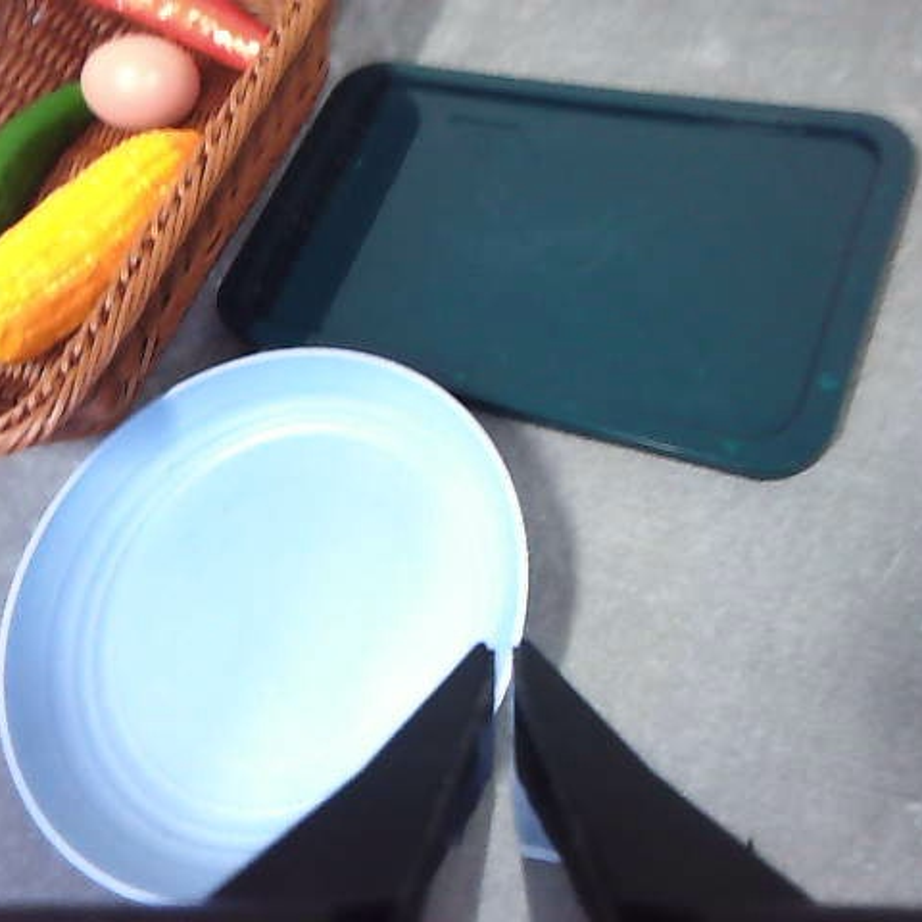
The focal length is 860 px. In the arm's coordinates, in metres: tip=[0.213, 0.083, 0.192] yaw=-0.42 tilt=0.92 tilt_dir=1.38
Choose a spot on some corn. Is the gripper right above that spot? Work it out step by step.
Corn: at (25, 292)
Where the gripper would land: (656, 820)
Error right in the picture: about -0.222 m
Error up in the picture: about 0.190 m
Picture right, in the arm's axes = (cos(yaw), sin(yaw)) = (cos(-0.42), sin(-0.42)) = (0.913, -0.408)
Picture up, in the arm's axes = (-sin(yaw), cos(yaw)) = (0.408, 0.913)
Move = error right * picture right + error up * picture up = -0.222 * (0.913, -0.408) + 0.190 * (0.408, 0.913) = (-0.125, 0.264) m
Target = tip + move = (0.213, 0.083) + (-0.125, 0.264) = (0.088, 0.347) m
Distance to move = sqrt((-0.125)^2 + 0.264^2) = 0.292 m
Lined up (within 0.02 m)? 0.292 >= 0.02, so no
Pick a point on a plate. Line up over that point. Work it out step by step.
Plate: at (250, 584)
Where the gripper would land: (656, 820)
Error right in the picture: about -0.147 m
Error up in the picture: about 0.087 m
Picture right, in the arm's axes = (cos(yaw), sin(yaw)) = (cos(-0.42), sin(-0.42)) = (0.913, -0.408)
Picture up, in the arm's axes = (-sin(yaw), cos(yaw)) = (0.408, 0.913)
Move = error right * picture right + error up * picture up = -0.147 * (0.913, -0.408) + 0.087 * (0.408, 0.913) = (-0.099, 0.139) m
Target = tip + move = (0.213, 0.083) + (-0.099, 0.139) = (0.114, 0.222) m
Distance to move = sqrt((-0.099)^2 + 0.139^2) = 0.171 m
Lined up already (within 0.02 m)? 0.171 >= 0.02, so no
